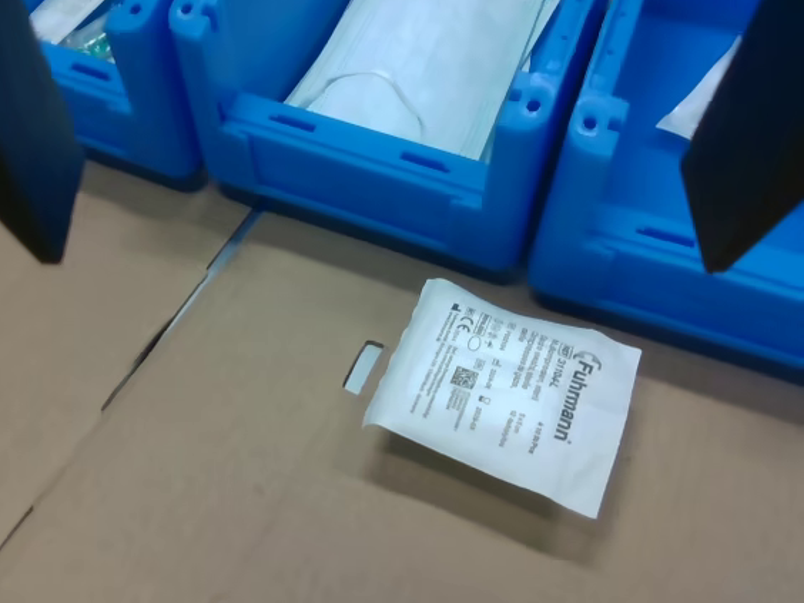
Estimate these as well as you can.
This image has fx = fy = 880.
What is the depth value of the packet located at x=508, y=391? 31.5 cm
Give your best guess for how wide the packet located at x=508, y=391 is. 8.5 cm
